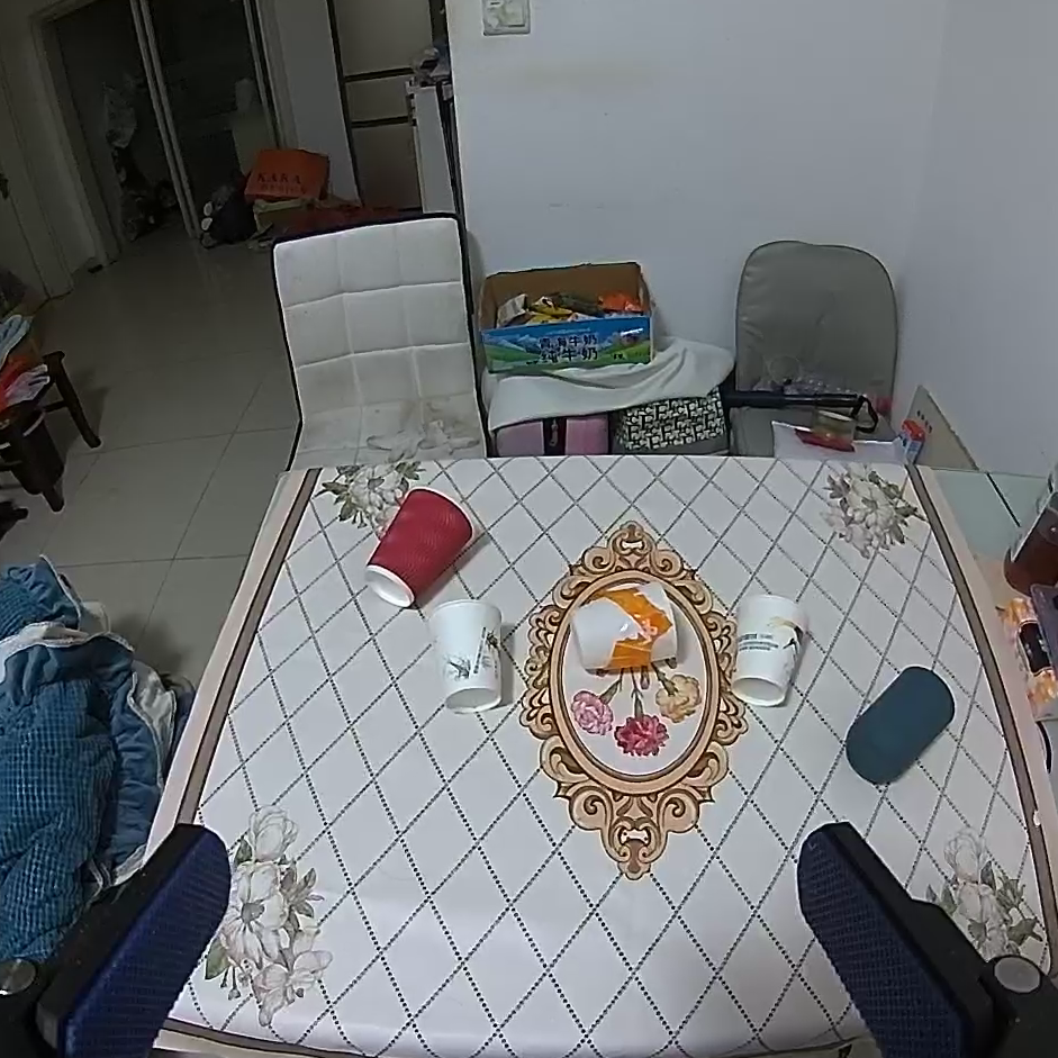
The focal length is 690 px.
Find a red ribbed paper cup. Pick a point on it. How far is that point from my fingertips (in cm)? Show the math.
Where the fingertips would meet: at (520, 797), depth ≈ 13.1 cm
Red ribbed paper cup: at (418, 544), depth ≈ 75.2 cm
Ahead = object depth - fingertip depth = 75.2 - 13.1 = 62.1 cm
Right of the fingertips ≈ -11.3 cm
Down from the fingertips ≈ -11.6 cm
Distance = √(ahead² + right² + down²) = √(62.1² + (-11.3)² + (-11.6)²) = 64.2 cm
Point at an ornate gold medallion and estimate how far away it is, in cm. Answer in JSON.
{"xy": [629, 748], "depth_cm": 67.3}
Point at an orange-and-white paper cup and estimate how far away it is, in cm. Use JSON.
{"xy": [625, 629], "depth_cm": 67.8}
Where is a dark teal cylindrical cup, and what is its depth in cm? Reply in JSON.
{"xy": [900, 723], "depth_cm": 59.5}
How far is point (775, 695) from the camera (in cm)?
66.5
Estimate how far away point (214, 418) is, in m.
2.286
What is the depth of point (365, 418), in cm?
153.6
